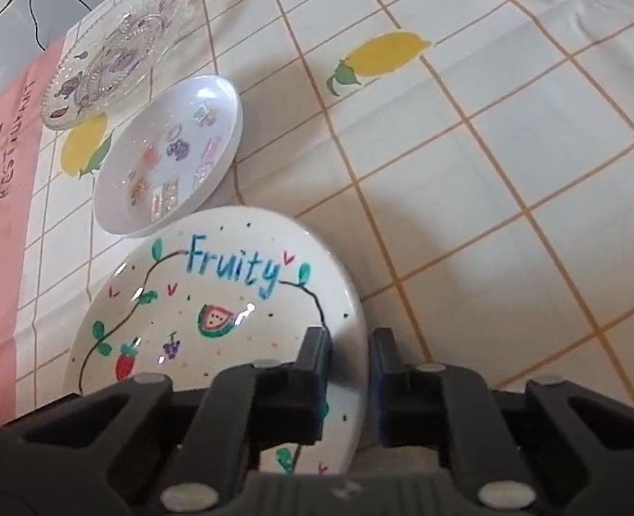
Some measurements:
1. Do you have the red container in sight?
No
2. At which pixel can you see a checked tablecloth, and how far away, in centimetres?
(x=575, y=160), 17 cm
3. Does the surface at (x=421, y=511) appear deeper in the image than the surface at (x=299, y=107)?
No
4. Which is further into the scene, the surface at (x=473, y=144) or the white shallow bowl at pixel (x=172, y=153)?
white shallow bowl at pixel (x=172, y=153)
